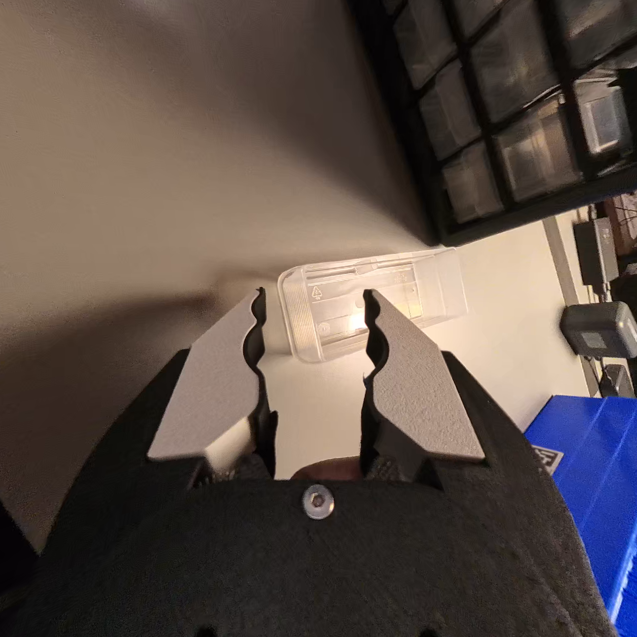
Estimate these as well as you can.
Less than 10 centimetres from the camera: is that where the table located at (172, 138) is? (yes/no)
No
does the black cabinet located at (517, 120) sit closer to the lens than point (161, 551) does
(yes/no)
No
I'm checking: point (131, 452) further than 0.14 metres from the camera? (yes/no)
No
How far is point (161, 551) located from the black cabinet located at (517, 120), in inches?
11.0 inches
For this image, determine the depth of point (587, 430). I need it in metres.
0.288 metres
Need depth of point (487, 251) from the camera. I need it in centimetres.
30.8 centimetres
